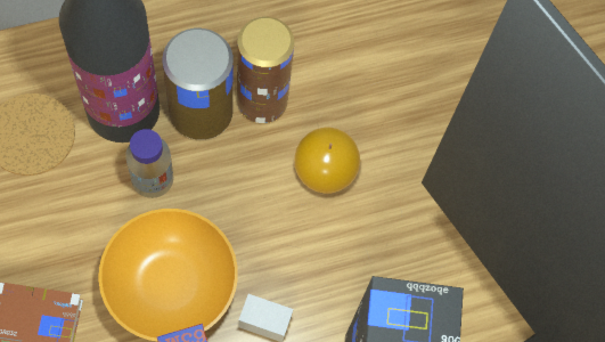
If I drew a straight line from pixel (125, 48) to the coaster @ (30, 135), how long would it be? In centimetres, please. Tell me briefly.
Pixel (125, 48) and the coaster @ (30, 135) are 21.6 cm apart.
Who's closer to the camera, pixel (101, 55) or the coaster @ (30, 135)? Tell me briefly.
Of pixel (101, 55) and the coaster @ (30, 135), nearest the camera position is pixel (101, 55).
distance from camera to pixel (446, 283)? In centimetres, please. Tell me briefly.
Relative to the camera, pixel (446, 283) sits at a depth of 103.2 cm.
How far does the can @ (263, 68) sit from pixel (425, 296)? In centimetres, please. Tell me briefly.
Measured in 3D, the distance from pixel (425, 296) to the can @ (263, 68) is 28.1 cm.
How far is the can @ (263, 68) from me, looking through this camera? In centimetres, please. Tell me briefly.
The range from the camera to the can @ (263, 68) is 96.6 cm.
